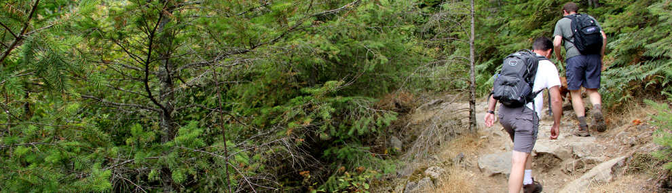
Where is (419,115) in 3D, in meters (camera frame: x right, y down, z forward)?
(1.98, 0.44, 7.97)

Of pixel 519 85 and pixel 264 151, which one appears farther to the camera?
pixel 264 151

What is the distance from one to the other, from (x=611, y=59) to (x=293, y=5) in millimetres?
6190

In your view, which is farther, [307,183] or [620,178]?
[307,183]

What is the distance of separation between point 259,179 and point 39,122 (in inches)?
122

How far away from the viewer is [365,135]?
748 centimetres

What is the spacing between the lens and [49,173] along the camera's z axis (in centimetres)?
281

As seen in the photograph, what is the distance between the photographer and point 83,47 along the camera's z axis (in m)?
3.49

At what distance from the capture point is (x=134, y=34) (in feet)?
12.2

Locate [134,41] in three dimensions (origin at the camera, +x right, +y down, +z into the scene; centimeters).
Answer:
(-238, -65, 399)

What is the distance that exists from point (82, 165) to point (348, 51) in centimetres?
432

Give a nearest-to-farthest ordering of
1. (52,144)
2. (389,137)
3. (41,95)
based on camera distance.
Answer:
1. (52,144)
2. (41,95)
3. (389,137)

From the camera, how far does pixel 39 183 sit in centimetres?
271

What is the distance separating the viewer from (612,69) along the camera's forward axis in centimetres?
588

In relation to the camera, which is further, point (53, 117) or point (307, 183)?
point (307, 183)

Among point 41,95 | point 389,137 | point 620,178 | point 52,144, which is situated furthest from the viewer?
point 389,137

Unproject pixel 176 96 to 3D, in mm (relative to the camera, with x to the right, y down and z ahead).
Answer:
(-2406, -5, 5078)

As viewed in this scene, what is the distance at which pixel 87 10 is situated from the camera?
2.46 metres

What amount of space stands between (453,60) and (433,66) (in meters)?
0.50

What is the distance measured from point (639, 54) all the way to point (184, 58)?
7215mm

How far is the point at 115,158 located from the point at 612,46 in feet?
25.6

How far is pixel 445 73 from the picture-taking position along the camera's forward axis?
20.7ft

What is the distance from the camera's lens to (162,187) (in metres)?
4.93
